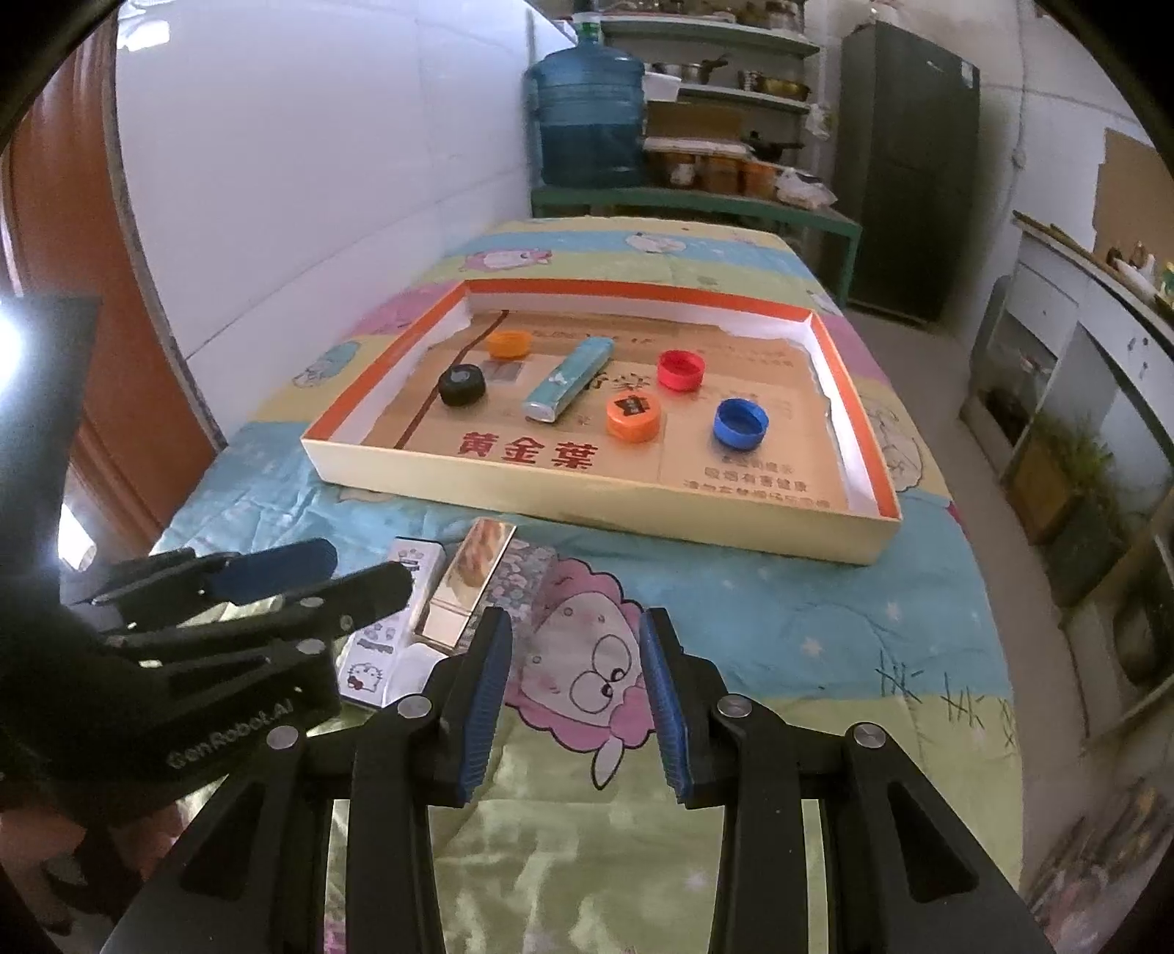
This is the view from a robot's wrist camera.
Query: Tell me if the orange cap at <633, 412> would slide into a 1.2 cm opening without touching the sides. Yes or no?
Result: No.
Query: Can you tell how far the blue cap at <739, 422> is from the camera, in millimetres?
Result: 242
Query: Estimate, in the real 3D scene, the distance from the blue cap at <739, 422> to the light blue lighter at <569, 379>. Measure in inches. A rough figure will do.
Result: 4
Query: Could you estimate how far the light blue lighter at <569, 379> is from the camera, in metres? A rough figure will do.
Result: 0.26
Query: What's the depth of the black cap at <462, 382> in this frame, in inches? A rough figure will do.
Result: 10
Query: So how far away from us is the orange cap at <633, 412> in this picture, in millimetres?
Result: 238
